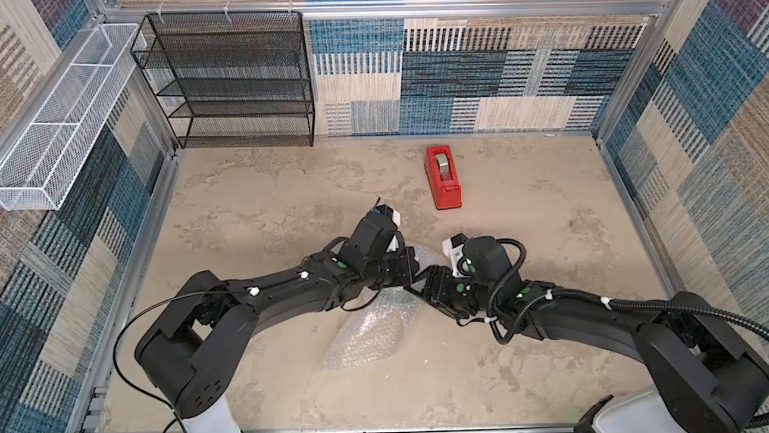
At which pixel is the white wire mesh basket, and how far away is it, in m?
(42, 165), 0.722 m
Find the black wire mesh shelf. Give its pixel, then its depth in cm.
(227, 80), 112.1 cm
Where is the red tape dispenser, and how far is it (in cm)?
(438, 162), 108.0 cm
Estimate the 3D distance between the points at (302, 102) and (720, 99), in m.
0.885
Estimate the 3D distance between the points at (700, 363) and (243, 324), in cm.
46.4
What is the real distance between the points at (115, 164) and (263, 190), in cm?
33.5
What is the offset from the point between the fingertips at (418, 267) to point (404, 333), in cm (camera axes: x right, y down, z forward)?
-3.0, 12.0, -3.3
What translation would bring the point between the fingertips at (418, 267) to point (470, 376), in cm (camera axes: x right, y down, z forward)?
9.3, 19.4, -4.9
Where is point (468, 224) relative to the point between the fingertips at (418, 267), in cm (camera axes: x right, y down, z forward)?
13.6, -6.8, 16.2
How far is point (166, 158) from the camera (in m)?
1.264
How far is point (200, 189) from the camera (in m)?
1.133
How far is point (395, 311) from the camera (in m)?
0.851
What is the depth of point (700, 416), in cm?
44.9
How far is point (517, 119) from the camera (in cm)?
124.5
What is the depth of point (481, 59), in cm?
109.0
